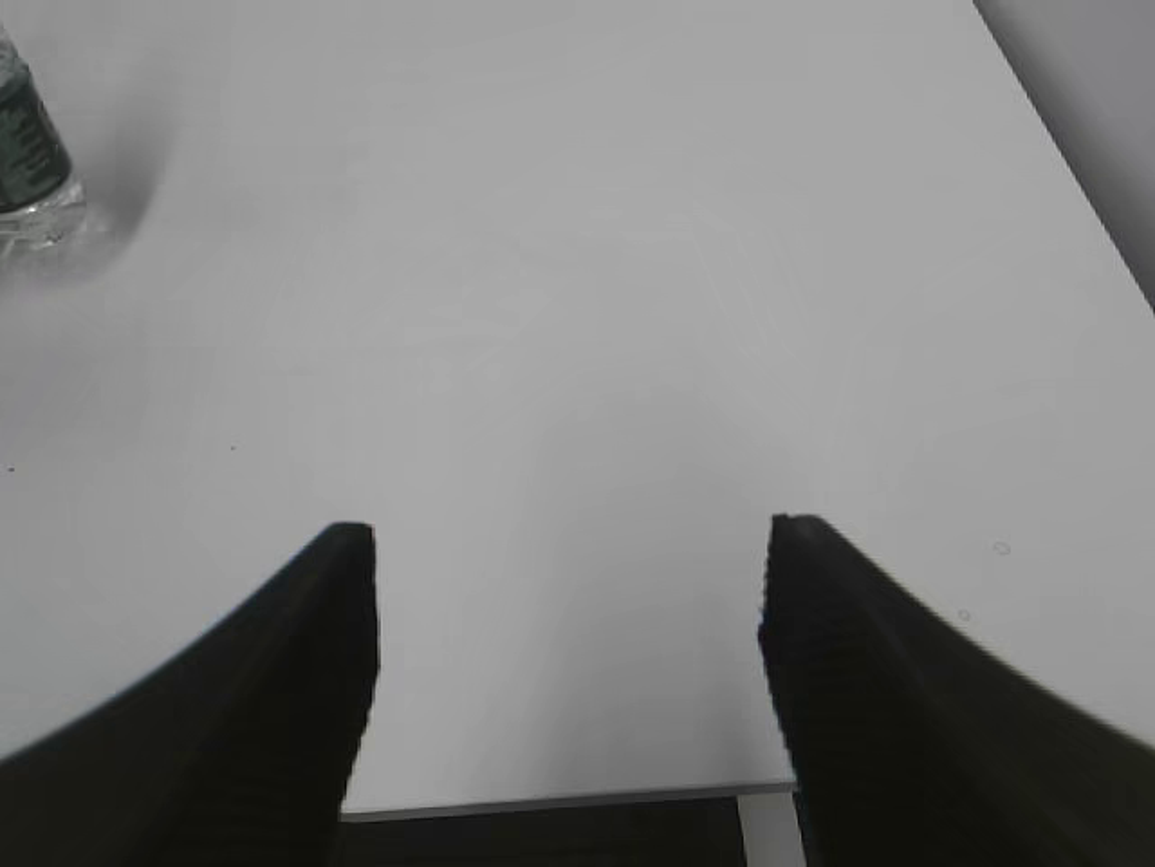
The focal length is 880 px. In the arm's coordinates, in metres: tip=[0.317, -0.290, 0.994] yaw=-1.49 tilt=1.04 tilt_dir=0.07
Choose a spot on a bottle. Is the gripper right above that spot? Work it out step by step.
Bottle: at (42, 190)
Spot straight below the gripper: (549, 855)
Offset right in the image ≈ -0.254 m
Offset up in the image ≈ 0.302 m
Image right, in the arm's axes = (cos(yaw), sin(yaw)) = (cos(-1.49), sin(-1.49)) = (0.081, -0.997)
Image up, in the arm's axes = (-sin(yaw), cos(yaw)) = (0.997, 0.081)
Move = offset right × image right + offset up × image up = -0.254 × (0.081, -0.997) + 0.302 × (0.997, 0.081) = (0.281, 0.278) m
New position = tip + move = (0.317, -0.290) + (0.281, 0.278) = (0.598, -0.012) m
Distance to move = √(0.281² + 0.278²) = 0.395 m
Lined up (within 0.02 m)? 0.395 ≥ 0.02, so no
